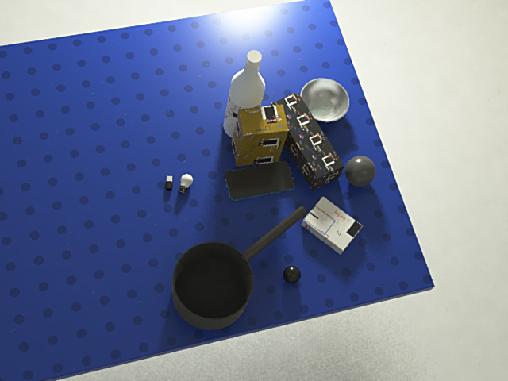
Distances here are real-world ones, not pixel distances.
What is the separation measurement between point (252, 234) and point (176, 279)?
201 millimetres

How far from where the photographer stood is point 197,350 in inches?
100.38

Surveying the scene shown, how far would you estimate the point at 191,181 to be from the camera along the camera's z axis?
1808 mm

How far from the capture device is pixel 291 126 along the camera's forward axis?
6.045ft

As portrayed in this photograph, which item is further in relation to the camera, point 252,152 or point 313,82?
point 313,82

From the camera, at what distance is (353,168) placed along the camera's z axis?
182.4cm

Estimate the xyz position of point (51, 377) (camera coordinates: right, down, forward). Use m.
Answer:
(-0.414, 0.382, 1.615)

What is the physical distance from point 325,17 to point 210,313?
0.85 meters

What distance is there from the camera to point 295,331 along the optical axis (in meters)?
2.62

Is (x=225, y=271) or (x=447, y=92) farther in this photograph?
(x=447, y=92)

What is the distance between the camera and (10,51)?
6.269ft

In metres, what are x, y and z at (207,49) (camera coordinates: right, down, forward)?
(-0.116, -0.353, 1.982)

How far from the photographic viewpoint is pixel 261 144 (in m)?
1.77

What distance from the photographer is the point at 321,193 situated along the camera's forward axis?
1859 millimetres

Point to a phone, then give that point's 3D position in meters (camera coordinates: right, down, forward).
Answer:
(259, 181), at (0.012, -0.021, 1.842)

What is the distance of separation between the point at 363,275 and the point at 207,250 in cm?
36.1

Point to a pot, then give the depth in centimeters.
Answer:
(219,279), 173.9 centimeters

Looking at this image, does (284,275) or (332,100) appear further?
(332,100)

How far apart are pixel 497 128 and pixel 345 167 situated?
4.572ft
